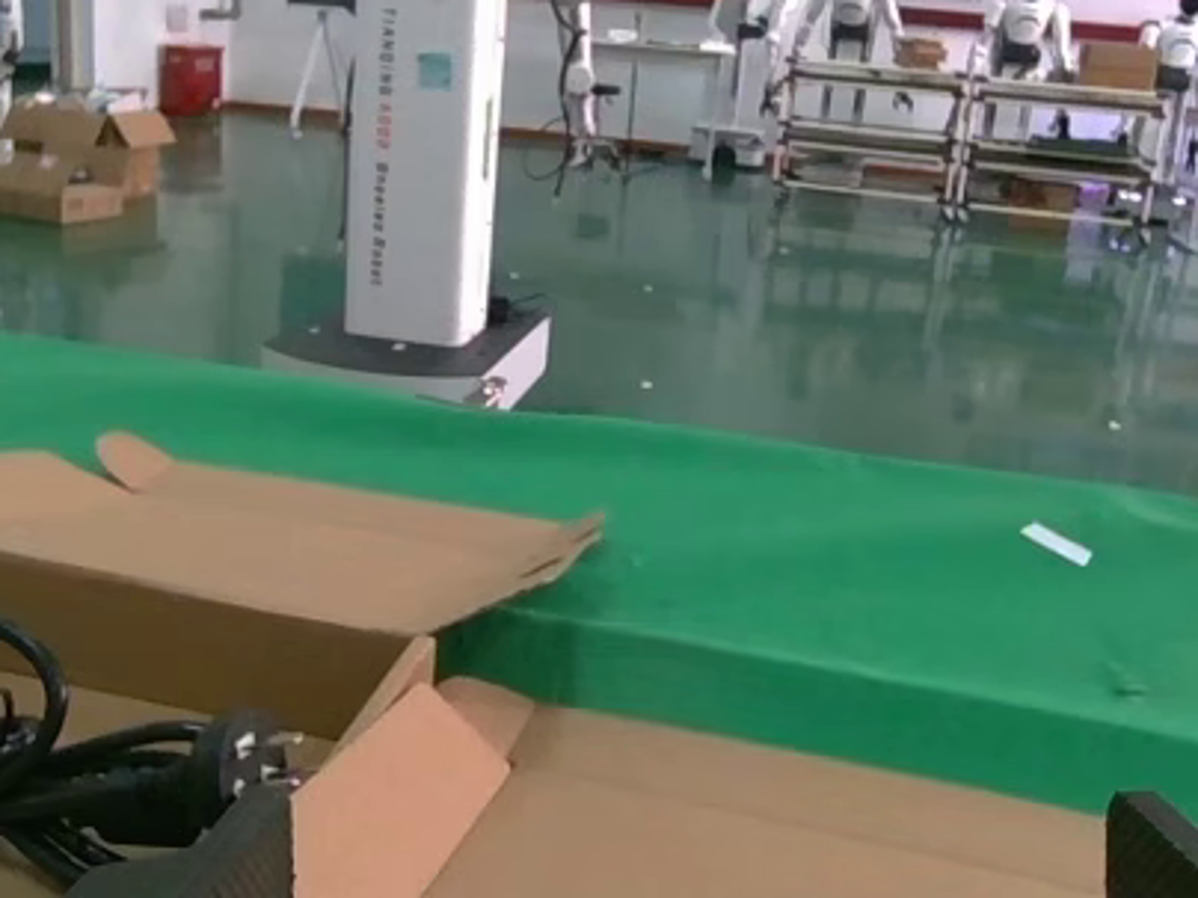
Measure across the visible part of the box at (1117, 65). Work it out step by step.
Real span ~ 34.1 cm
Edge pixels: (1081, 62), (1155, 69)
Apparent span = sqrt((1155 - 1081)**2 + (69 - 62)**2) = 74 px
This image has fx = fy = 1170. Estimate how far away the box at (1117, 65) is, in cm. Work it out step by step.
Depth = focal length * real span / apparent span = 1170 * 34.1 / 74 = 539.1 cm
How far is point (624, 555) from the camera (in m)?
0.618
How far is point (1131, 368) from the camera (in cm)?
377.3
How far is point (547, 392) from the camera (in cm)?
318.3
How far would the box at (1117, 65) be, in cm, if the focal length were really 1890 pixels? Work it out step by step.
Depth = focal length * real span / apparent span = 1890 * 34.1 / 74 = 870.9 cm
